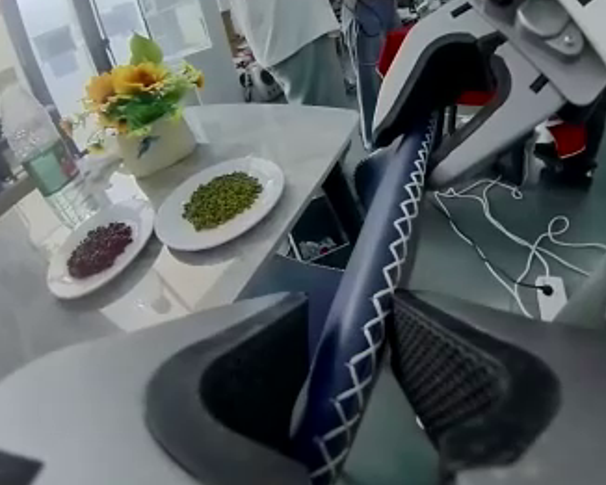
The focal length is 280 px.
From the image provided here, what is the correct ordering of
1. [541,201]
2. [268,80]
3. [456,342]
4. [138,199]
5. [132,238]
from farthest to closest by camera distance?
[268,80] → [541,201] → [138,199] → [132,238] → [456,342]

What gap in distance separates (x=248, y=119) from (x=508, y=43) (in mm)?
472

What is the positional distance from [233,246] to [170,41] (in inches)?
134.77

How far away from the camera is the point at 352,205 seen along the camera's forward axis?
498 millimetres

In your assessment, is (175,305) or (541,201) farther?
(541,201)

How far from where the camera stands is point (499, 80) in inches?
4.38

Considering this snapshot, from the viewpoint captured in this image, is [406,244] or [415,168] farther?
[415,168]

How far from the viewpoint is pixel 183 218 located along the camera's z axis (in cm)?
30.6

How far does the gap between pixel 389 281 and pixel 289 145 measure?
0.318 m

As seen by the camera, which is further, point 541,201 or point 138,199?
point 541,201

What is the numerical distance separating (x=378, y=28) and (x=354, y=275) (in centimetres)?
147.3

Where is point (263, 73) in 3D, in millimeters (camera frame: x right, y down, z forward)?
(-503, -1832, 2738)

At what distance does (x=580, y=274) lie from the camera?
2.508 ft

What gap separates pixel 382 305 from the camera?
10.5cm

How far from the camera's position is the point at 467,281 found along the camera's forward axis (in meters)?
0.932

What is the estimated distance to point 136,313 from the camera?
0.245m

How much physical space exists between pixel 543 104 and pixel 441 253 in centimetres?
104.5

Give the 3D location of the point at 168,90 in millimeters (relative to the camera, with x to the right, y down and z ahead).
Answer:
(-203, -205, 352)

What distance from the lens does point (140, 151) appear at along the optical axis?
0.336 metres

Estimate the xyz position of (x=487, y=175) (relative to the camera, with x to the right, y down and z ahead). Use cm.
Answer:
(93.8, -29.5, 121.5)

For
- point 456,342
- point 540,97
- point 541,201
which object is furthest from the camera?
point 541,201

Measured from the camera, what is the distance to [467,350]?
0.062 metres

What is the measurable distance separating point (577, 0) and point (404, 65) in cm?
10.7
